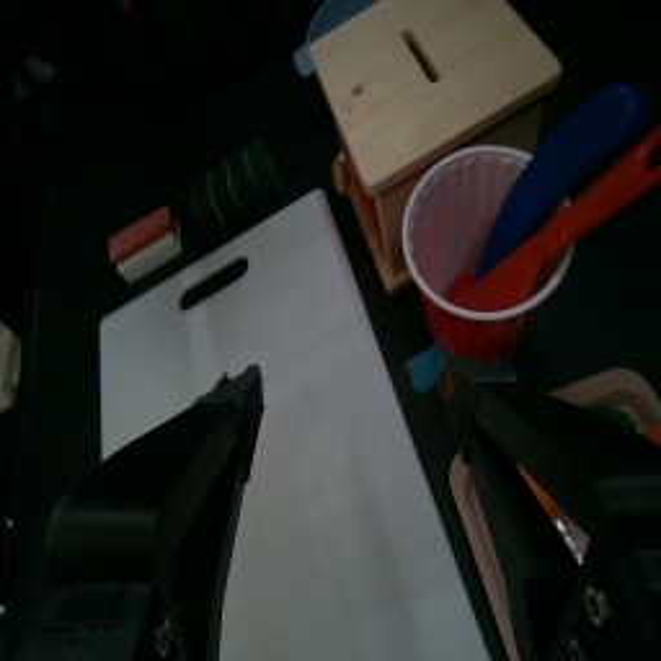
Question: Determine whether point (401, 393) is positioned farther from the camera than point (171, 228). (yes/no)
Answer: no

Question: How far away does point (396, 502) sit from the point where this was shot (inches)?
Answer: 12.2 in

Question: In this picture, how far from the camera is point (398, 298) (inches)?
Answer: 15.3 in

Question: Need to know if point (259, 633) is further from the camera than point (40, 388). (yes/no)
Answer: no

Question: Need depth of point (437, 628) from the camera. In inches, please.
Answer: 10.8 in

Question: Measure point (171, 228) to point (398, 298), straight line. In inches, please.
Answer: 10.4 in

